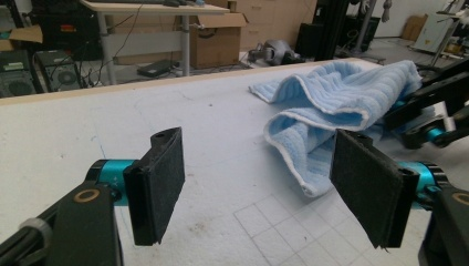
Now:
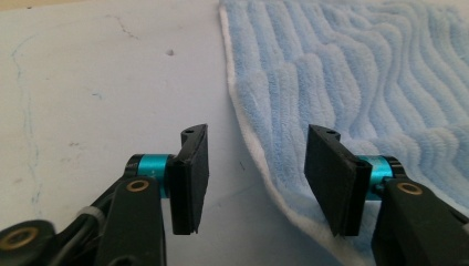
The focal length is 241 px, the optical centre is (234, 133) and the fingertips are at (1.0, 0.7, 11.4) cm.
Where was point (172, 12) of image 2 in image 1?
[207, 89]
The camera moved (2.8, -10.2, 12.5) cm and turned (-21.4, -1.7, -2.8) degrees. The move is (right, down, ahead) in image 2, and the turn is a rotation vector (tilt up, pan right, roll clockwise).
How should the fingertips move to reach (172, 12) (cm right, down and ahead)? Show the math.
Match in image 1: (207, 89)
Lens distortion: small
With the camera's turn undone = (207, 89) rotated by (21.4, 1.7, 2.8) degrees = (216, -17)
Disparity in x = 216 - 172 = 44 px
Pixels from centre = 216 - 234 = -18 px
Depth = (focal length · move right - pixels from centre · move ahead) / disparity = (241 · 2.8 - (-18) · 12.5) / 44 = (674.8 - (-225)) / 44 = 899.8 / 44 = 20.4 cm
Right of the camera = (x - centre x) · depth / focal length = (172 - 234) · 20.4 / 241 = -5.2 cm
Down from the camera = (y - centre y) · depth / focal length = (12 - 133) · 20.4 / 241 = -10.2 cm
Offset = (right, down, depth) - fingertips = (-5.2, -10.2, 20.4) - (1.0, 0.7, 11.4) = (-6.2, -10.9, 9.0) cm
If I closed now, would that point be between the fingertips? no
